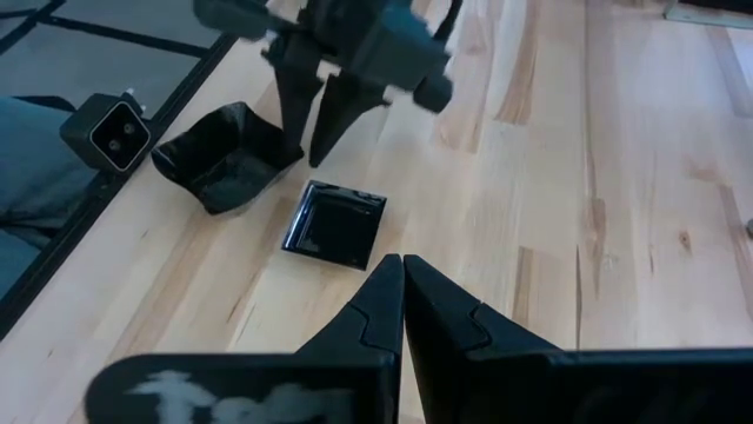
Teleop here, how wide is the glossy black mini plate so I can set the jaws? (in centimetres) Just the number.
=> 6.3
